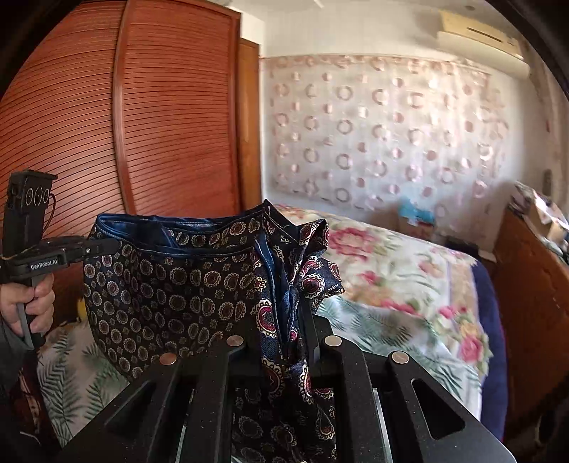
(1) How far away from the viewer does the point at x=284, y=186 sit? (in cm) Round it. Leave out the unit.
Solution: 222
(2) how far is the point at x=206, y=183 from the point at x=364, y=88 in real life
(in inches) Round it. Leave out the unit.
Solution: 58
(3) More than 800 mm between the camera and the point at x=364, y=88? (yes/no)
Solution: yes
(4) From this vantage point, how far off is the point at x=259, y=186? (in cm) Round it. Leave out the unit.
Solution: 229
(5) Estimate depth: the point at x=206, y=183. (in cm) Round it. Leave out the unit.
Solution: 107
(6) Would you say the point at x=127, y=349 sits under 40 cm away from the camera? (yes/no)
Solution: yes
